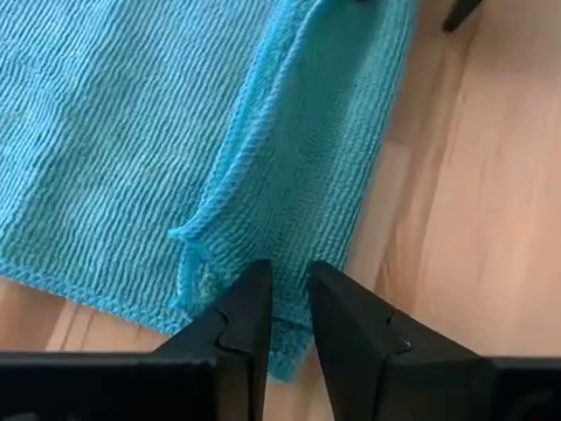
Check which is nearer my gripper tips — the narrow strip at (318,152) or the folded strip at (283,306).
The folded strip
